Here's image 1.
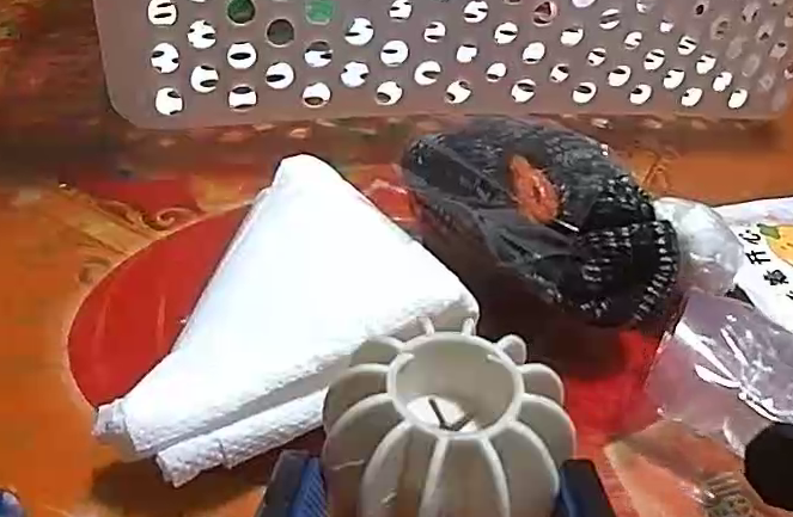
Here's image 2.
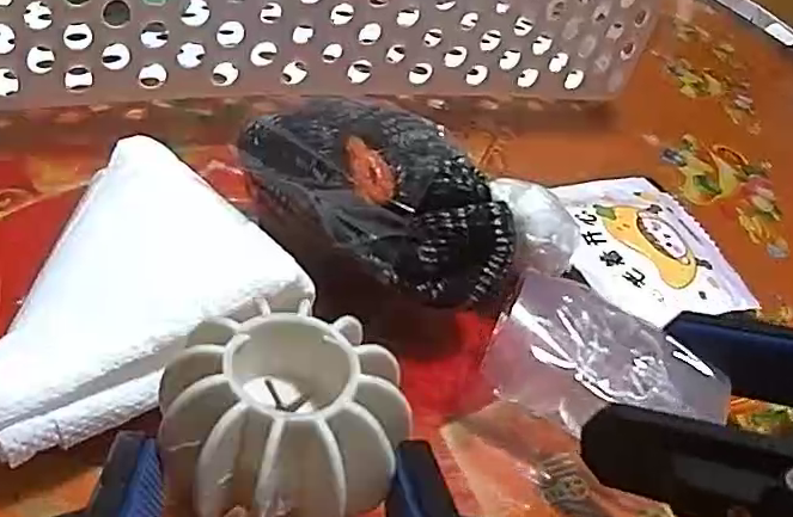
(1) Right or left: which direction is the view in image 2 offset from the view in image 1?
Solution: Right.
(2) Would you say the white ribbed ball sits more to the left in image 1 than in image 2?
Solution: No.
